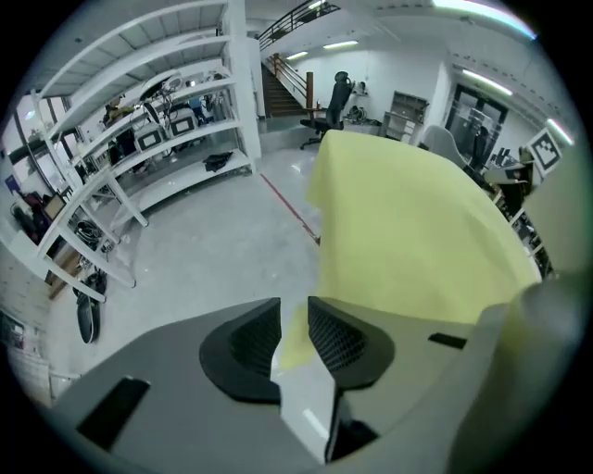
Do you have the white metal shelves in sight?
Yes

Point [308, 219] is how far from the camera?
1.09 m

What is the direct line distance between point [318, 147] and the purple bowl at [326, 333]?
Not found

